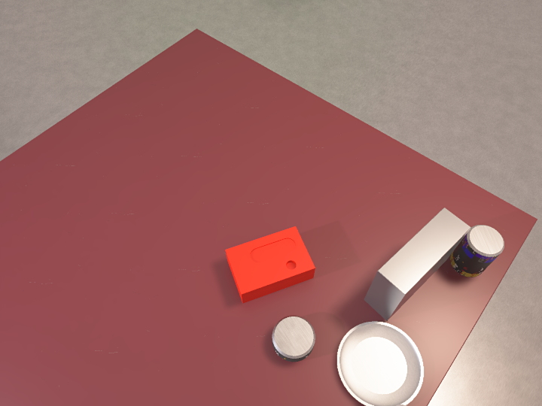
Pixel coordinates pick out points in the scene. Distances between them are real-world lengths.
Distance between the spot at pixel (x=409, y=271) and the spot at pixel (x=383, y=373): 8 inches
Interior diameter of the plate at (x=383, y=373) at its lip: 6 inches
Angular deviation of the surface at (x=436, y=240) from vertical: 90°
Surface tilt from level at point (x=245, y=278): 0°
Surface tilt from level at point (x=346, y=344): 21°
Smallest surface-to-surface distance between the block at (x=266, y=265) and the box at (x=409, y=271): 5 inches
